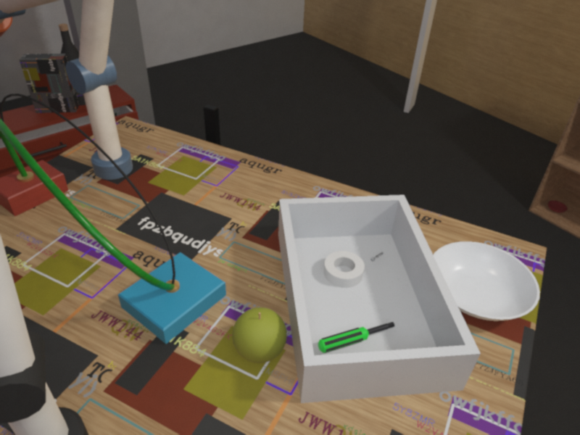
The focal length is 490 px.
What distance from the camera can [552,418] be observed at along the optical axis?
4.931 feet

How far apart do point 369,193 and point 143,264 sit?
42.2cm

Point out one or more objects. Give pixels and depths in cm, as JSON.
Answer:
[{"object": "bowl", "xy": [487, 280], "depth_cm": 73.5}, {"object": "screwdriver", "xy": [349, 337], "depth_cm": 62.4}]

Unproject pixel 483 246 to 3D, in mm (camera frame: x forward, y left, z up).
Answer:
(751, -300, -45)

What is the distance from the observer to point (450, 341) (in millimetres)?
596

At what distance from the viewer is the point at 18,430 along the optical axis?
44.7 centimetres

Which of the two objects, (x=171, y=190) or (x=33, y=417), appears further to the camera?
(x=171, y=190)

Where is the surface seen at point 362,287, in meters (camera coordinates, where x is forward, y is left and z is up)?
(0.717, -0.107, -0.103)

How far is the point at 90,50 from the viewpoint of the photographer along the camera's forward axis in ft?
2.452

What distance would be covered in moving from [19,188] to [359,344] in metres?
0.607

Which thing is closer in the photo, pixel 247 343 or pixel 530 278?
pixel 247 343

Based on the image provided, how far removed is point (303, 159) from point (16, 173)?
185.6cm

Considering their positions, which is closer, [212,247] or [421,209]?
[212,247]

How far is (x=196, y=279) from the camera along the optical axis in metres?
0.679

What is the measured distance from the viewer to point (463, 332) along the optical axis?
570mm

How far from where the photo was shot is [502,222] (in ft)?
7.372

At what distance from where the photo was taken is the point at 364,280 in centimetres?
72.7

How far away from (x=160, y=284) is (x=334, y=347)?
234mm
